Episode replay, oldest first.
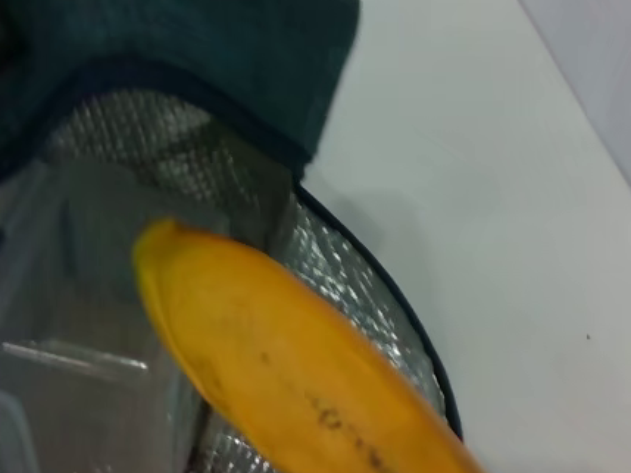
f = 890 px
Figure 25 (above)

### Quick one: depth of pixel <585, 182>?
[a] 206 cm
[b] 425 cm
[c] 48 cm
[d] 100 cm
c

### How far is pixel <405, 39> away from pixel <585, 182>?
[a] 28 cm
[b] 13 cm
b

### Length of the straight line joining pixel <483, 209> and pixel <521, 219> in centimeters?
2 cm

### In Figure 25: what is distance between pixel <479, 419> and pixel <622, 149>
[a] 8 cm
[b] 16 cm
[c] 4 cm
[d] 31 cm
b

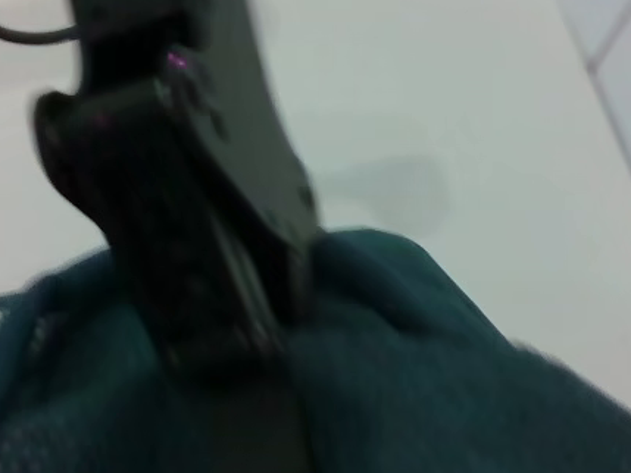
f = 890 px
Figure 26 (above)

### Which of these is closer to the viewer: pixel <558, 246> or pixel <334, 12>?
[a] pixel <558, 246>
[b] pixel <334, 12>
a

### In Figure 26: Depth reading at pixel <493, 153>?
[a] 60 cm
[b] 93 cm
a

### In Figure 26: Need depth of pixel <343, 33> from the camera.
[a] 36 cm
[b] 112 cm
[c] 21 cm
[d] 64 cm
d

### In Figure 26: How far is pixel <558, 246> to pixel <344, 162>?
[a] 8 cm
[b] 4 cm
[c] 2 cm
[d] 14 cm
d

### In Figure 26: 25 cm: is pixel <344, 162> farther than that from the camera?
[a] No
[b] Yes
b

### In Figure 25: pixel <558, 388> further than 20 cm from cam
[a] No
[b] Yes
b

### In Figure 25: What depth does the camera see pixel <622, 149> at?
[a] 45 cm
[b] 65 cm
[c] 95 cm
a

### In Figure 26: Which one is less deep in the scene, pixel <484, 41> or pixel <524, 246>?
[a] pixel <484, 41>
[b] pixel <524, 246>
b

